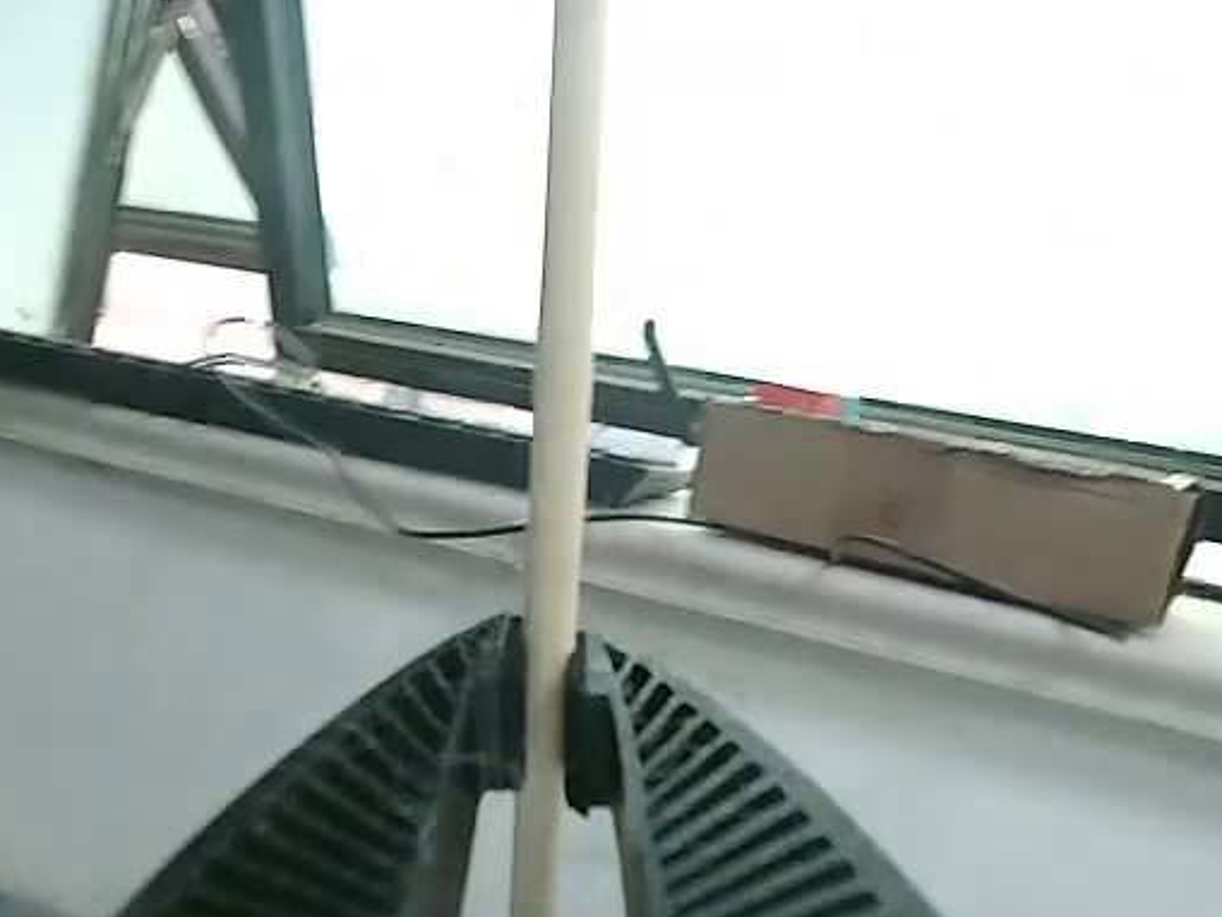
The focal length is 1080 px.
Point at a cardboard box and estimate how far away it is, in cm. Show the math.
Pixel: (1083, 536)
Opposite edges: (696, 470), (1185, 556)
Apparent span = sqrt((1185 - 696)^2 + (556 - 470)^2) = 497 px
True span ≈ 17.1 cm
Depth = focal length * true span / apparent span = 1080 * 17.1 / 497 = 37.2 cm
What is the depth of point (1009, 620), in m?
0.374
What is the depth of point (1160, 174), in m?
0.677
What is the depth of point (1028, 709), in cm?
40.3
